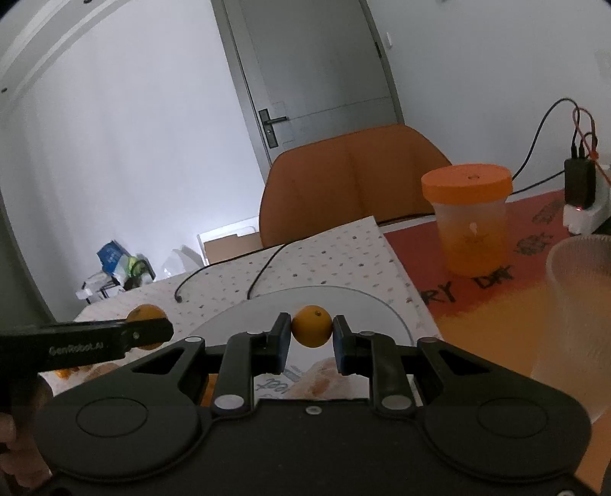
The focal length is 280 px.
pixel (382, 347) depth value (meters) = 0.088
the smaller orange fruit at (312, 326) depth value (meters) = 0.127
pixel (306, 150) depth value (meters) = 0.688
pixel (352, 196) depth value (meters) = 0.688
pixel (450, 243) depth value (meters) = 0.286
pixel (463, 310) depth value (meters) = 0.245
